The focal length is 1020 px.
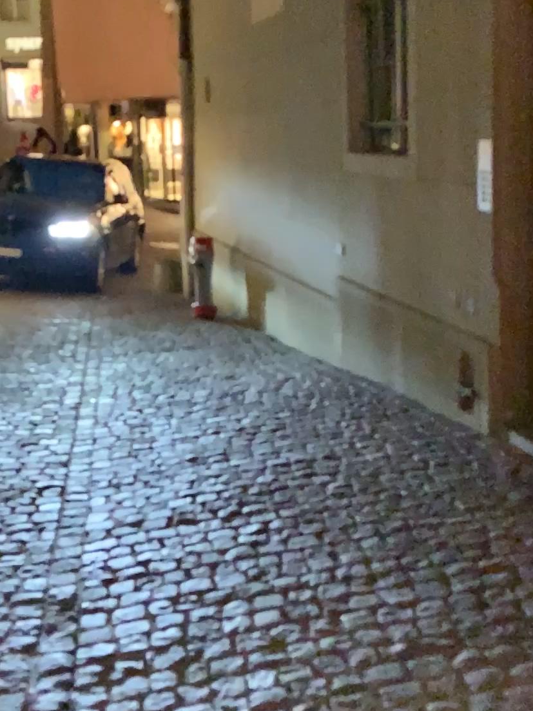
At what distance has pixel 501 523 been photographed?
3488 millimetres

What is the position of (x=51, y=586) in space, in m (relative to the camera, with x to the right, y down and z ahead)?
(-0.69, 0.74, 3.31)

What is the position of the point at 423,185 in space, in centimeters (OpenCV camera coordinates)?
(77, -83, 493)

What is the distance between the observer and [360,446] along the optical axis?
4554 millimetres

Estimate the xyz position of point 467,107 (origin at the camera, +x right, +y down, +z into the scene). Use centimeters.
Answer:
(89, -110, 446)

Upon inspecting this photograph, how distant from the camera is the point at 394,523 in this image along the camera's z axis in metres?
3.57

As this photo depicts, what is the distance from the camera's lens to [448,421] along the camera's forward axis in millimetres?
4863

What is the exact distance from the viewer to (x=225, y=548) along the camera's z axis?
3.51 metres

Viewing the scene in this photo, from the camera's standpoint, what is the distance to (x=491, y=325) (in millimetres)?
4418

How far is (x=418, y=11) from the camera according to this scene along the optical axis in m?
4.62

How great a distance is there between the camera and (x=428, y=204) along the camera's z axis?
4926 mm

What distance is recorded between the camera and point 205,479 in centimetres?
427
